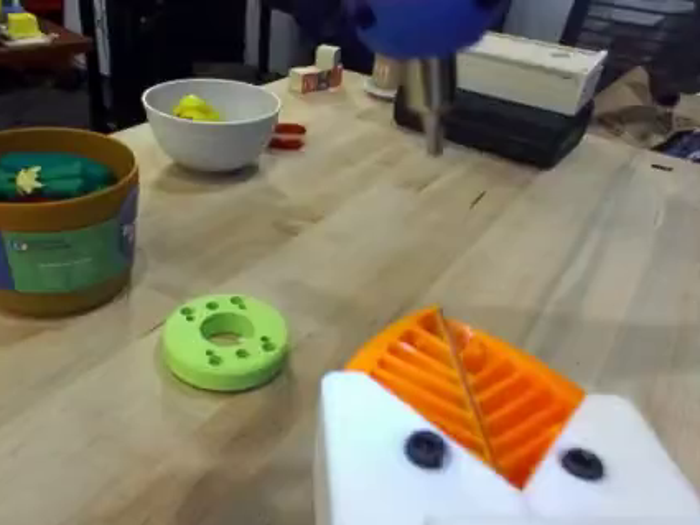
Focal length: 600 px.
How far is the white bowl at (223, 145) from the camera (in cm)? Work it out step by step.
Actual span ≈ 12.9 cm
Edges: (150, 125), (274, 125)
Apparent span = 274 − 150 = 124 px
Distance = focal length × actual span / apparent span = 600 × 12.9 / 124 = 62.4 cm
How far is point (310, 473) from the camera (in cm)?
35.0
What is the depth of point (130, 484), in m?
0.33
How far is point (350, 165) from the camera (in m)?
0.72
